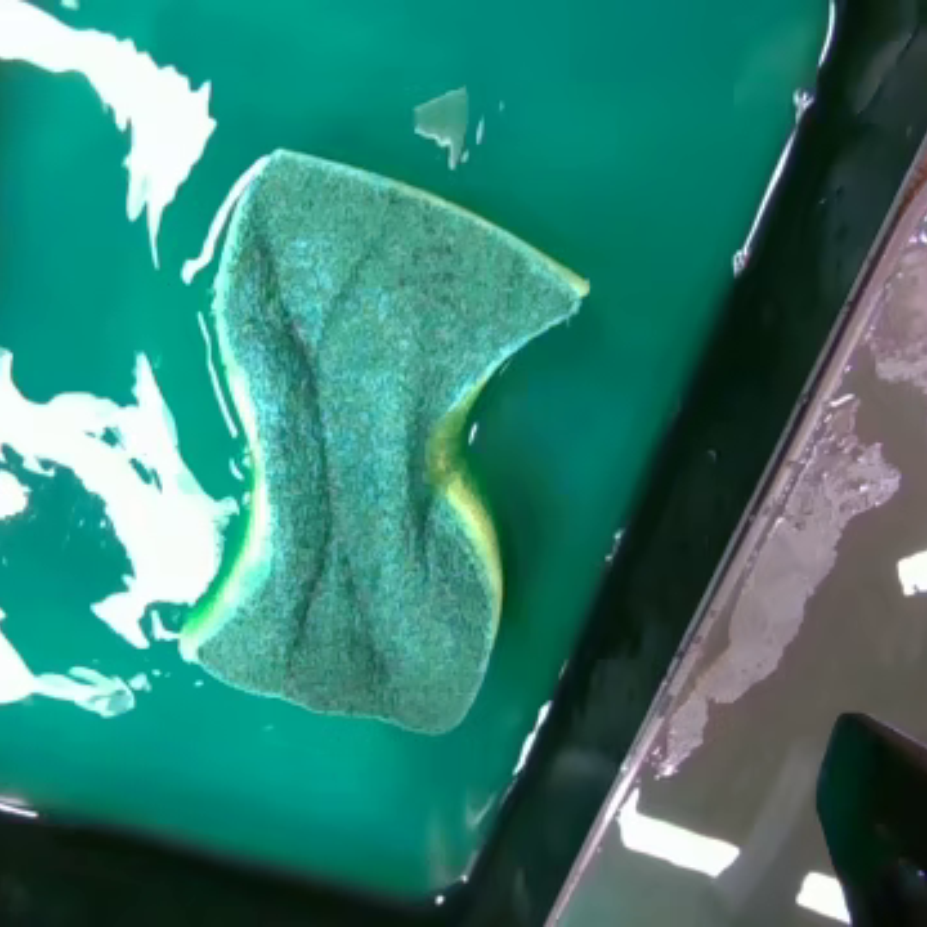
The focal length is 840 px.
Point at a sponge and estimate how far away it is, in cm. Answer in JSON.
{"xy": [384, 294], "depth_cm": 15.6}
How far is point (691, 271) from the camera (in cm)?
18.3
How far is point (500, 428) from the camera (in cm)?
19.4
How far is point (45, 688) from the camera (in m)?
0.21
